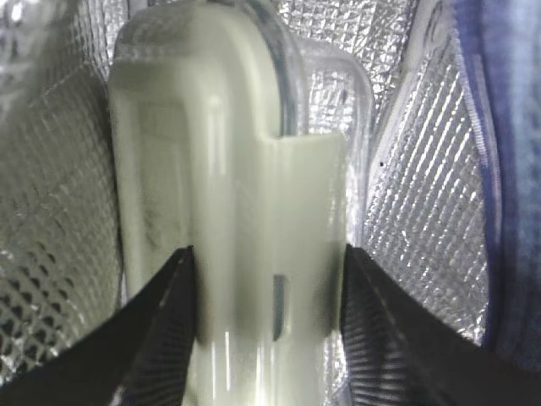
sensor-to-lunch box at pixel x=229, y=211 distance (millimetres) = 104
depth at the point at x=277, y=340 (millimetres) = 111
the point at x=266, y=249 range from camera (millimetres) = 103
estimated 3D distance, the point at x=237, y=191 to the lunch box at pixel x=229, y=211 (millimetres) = 6
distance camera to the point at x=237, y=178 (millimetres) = 101
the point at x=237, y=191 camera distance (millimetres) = 102
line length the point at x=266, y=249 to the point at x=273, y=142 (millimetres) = 27
